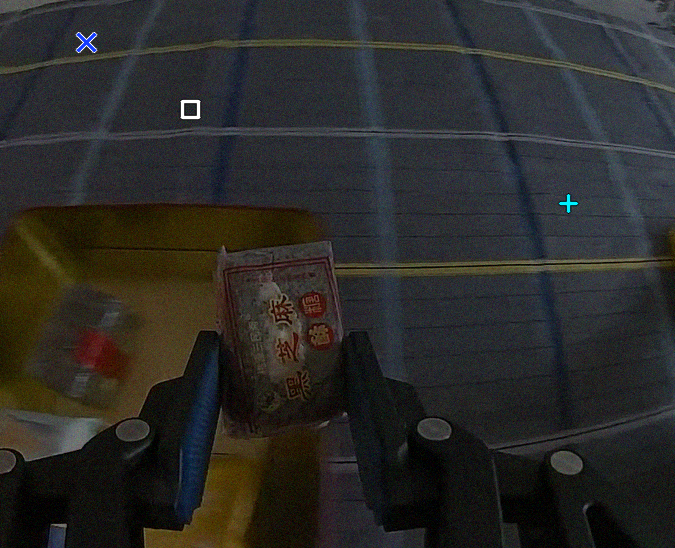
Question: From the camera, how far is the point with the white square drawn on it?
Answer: 30.7 cm

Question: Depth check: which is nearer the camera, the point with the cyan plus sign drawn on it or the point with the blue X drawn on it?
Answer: the point with the cyan plus sign drawn on it

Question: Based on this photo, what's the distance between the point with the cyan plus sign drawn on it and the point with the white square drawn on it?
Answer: 28.6 cm

